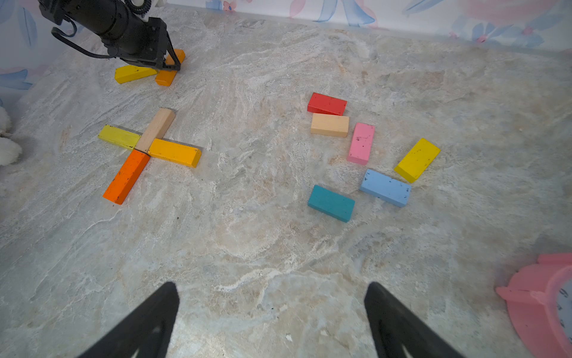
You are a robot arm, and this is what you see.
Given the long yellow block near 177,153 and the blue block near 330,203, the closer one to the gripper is the blue block.
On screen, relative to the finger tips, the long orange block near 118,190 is higher.
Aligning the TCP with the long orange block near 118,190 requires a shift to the left.
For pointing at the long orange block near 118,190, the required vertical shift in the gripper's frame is down.
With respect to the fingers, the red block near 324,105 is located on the right.
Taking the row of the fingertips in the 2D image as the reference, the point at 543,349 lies below it.
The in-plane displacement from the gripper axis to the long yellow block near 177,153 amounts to 16.6 cm left and 2.8 cm down.
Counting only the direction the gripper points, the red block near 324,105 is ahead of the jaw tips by 30.1 cm.
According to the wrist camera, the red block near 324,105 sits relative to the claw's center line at 4.0 cm up.
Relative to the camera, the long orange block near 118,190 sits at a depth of 32.9 cm.
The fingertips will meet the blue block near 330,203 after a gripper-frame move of 7.9 cm right, 6.8 cm down and 17.8 cm forward.
